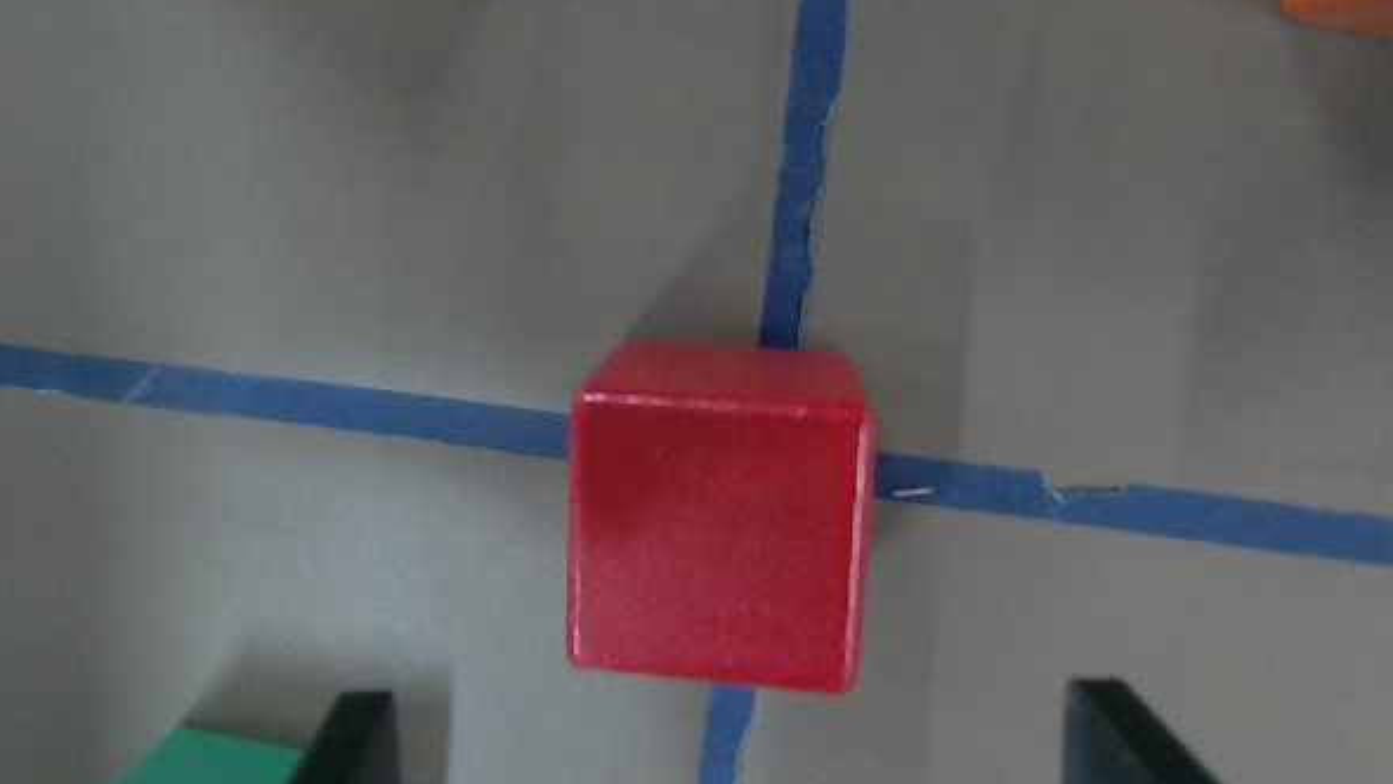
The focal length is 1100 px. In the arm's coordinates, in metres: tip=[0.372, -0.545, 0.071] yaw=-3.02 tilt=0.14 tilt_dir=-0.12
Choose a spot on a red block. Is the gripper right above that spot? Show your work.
Red block: at (718, 461)
Where the gripper would land: (733, 641)
Offset right in the image ≈ -0.002 m
Offset up in the image ≈ 0.031 m
Image right, in the arm's axes = (cos(yaw), sin(yaw)) = (cos(-3.02), sin(-3.02)) = (-0.993, -0.121)
Image up, in the arm's axes = (-sin(yaw), cos(yaw)) = (0.121, -0.993)
Move = offset right × image right + offset up × image up = -0.002 × (-0.993, -0.121) + 0.031 × (0.121, -0.993) = (0.006, -0.031) m
New position = tip + move = (0.372, -0.545) + (0.006, -0.031) = (0.378, -0.576) m
Length of the move = √(0.006² + (-0.031)²) = 0.032 m
Lined up (within 0.02 m)? 0.032 ≥ 0.02, so no
